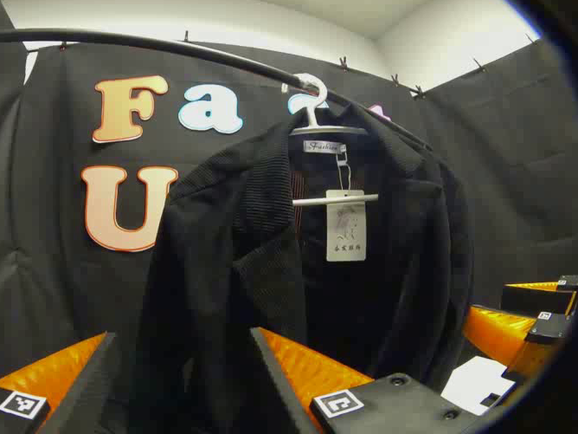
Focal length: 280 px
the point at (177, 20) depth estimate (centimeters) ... 111.7
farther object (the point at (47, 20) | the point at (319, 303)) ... point at (47, 20)
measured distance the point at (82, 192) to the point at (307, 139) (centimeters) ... 78.5
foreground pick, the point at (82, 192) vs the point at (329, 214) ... point at (329, 214)
